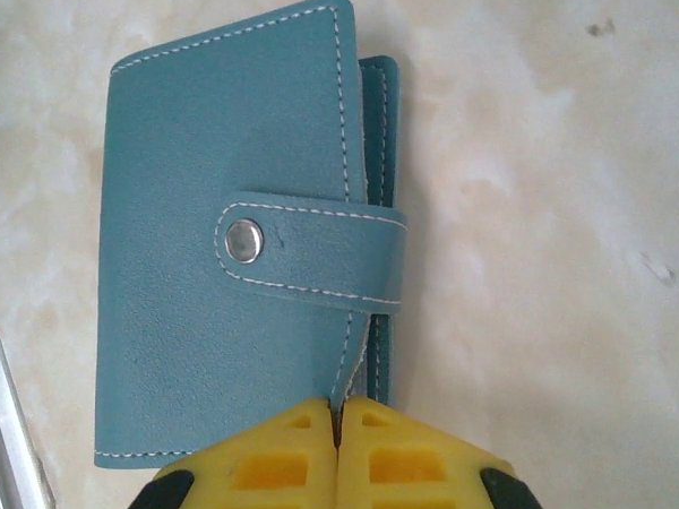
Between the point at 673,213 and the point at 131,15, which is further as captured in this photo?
the point at 131,15

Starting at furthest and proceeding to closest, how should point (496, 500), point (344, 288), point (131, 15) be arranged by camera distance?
1. point (131, 15)
2. point (344, 288)
3. point (496, 500)

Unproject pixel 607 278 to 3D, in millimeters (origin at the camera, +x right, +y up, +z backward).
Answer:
(59, -5, -99)

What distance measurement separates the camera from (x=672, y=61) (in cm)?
10.0

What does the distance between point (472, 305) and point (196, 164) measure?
0.238 feet

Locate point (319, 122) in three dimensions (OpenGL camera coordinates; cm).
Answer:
(-0.4, 2.8, -9.3)

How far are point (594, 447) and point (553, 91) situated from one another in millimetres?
81

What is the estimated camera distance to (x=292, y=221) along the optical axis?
0.299 ft

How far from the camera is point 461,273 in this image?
0.352ft

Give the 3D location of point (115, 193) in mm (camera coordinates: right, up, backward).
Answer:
(-56, 15, -110)

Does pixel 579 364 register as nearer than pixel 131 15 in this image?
Yes

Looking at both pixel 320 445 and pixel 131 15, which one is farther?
pixel 131 15

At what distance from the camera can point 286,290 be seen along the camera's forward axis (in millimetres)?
91

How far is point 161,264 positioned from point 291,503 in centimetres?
6.6

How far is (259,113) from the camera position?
9.8 centimetres

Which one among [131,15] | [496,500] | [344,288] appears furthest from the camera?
[131,15]

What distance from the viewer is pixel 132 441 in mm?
104

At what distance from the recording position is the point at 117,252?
0.11m

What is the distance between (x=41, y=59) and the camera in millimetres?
152

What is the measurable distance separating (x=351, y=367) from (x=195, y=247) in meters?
0.04

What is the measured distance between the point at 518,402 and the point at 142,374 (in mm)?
88

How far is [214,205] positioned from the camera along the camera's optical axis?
100 millimetres

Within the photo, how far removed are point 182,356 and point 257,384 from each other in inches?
0.77
